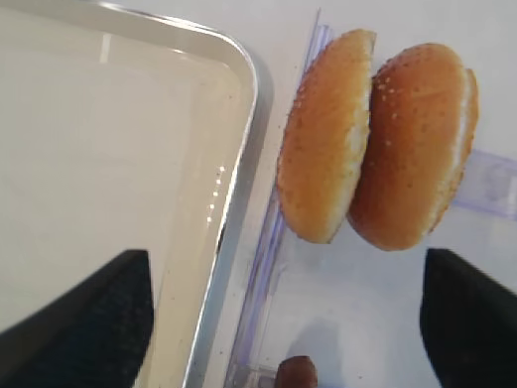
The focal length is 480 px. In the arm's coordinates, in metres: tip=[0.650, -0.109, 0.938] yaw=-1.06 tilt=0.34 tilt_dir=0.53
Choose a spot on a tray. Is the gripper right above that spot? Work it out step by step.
Tray: at (110, 112)
Where the gripper would land: (287, 233)
Gap right in the image ≈ -0.098 m
Gap up in the image ≈ 0.057 m
Image right, in the arm's axes = (cos(yaw), sin(yaw)) = (cos(-1.06), sin(-1.06)) = (0.489, -0.872)
Image up, in the arm's axes = (-sin(yaw), cos(yaw)) = (0.872, 0.489)
Move = gap right × image right + gap up × image up = -0.098 × (0.489, -0.872) + 0.057 × (0.872, 0.489) = (0.002, 0.113) m
Goal = tip + move = (0.650, -0.109) + (0.002, 0.113) = (0.652, 0.004) m
Length of the move = √(0.002² + 0.113²) = 0.113 m
Lined up (within 0.02 m)? 0.113 ≥ 0.02, so no
